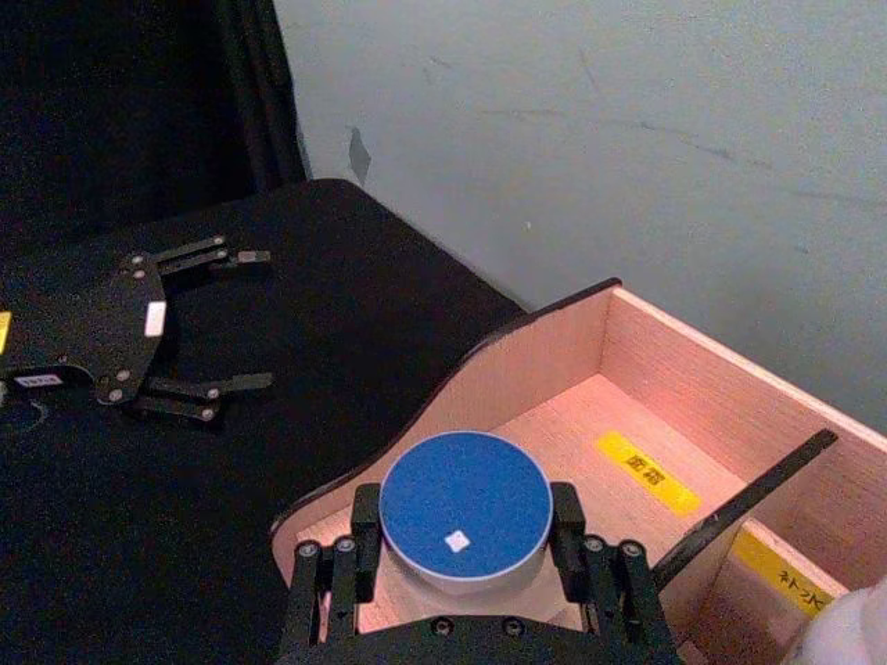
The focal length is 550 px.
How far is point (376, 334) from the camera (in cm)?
47.0
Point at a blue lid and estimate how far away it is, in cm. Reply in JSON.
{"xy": [466, 498], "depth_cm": 14.9}
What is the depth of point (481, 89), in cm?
42.8
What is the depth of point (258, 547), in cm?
31.4
